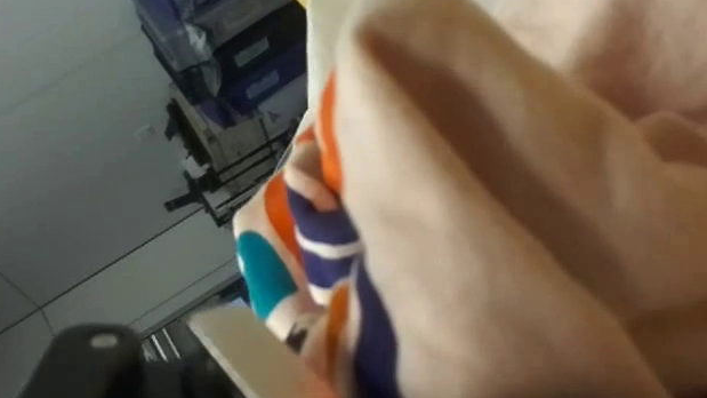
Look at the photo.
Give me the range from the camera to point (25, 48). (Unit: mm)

Around 4599 millimeters.

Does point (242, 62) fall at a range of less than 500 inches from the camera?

Yes.

